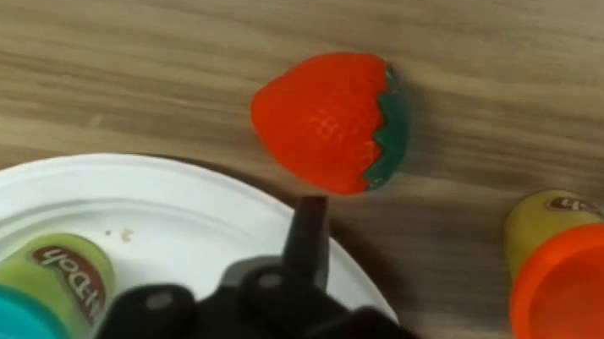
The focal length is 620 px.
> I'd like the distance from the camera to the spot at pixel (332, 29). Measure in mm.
The spot at pixel (332, 29) lies at roughly 211 mm from the camera.
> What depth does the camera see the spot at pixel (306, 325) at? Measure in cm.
In this image, the depth of the spot at pixel (306, 325) is roughly 9.9 cm.
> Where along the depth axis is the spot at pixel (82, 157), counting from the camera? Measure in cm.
From the viewpoint of this photo, the spot at pixel (82, 157) is 21.9 cm away.
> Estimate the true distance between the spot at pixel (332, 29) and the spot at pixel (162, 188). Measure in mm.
The spot at pixel (162, 188) lies at a distance from the spot at pixel (332, 29) of about 79 mm.
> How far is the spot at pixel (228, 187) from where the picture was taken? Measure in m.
From the lens, the spot at pixel (228, 187) is about 0.214 m away.
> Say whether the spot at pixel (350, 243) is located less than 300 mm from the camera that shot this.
Yes.
